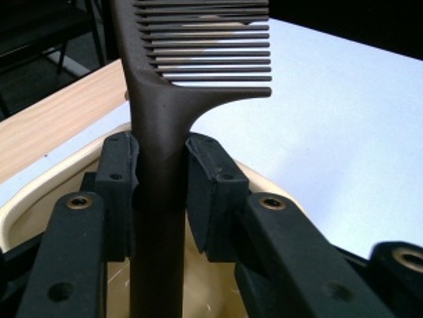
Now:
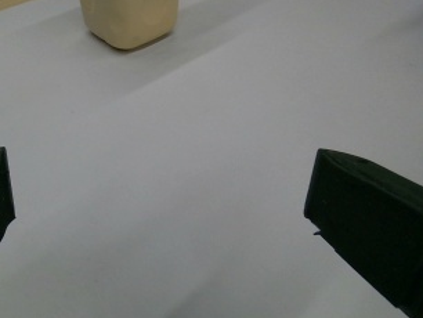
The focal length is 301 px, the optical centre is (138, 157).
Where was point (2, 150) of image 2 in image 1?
on the gripper
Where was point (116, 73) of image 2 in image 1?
out of view
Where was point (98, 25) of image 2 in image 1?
out of view
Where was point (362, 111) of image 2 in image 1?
out of view
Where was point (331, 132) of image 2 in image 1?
out of view
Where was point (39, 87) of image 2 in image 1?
out of view
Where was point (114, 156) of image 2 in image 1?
out of view
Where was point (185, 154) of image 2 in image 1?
out of view
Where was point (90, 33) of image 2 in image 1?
out of view
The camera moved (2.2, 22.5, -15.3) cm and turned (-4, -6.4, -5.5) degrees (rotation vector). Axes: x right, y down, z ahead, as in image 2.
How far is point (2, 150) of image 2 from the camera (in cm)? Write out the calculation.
In image 1: it moves with the camera, so can't triangulate
Depth ≈ 9.0 cm
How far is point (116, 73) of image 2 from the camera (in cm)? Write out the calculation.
In image 1: out of view, so can't triangulate
Depth ≈ 28.3 cm
